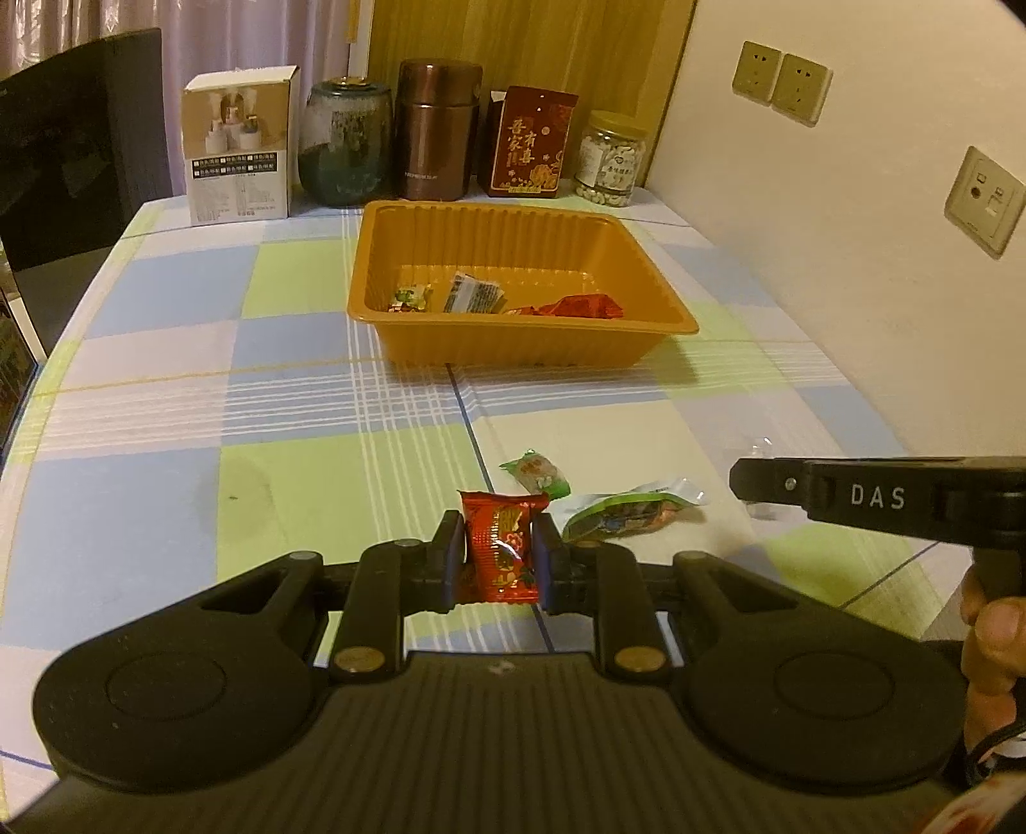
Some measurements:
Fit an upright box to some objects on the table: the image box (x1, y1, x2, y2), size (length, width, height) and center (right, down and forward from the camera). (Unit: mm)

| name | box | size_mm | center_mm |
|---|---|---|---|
| green snack packet | [547, 478, 707, 541] | [110, 36, 38] | [73, 56, 291] |

